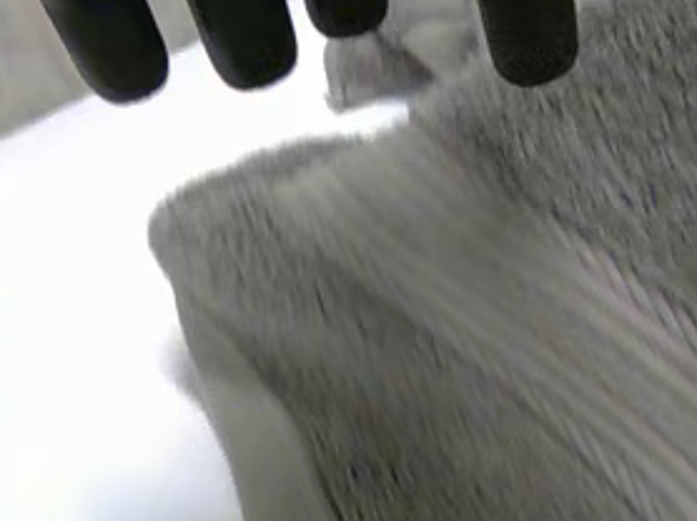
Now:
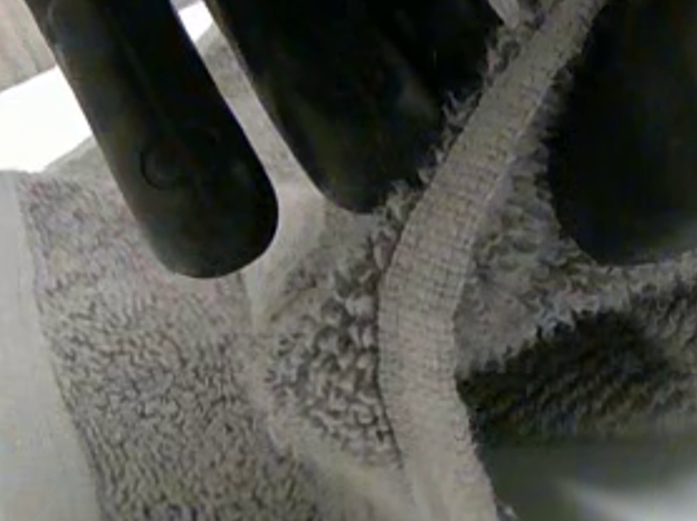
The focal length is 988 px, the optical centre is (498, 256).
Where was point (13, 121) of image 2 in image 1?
[76, 138]
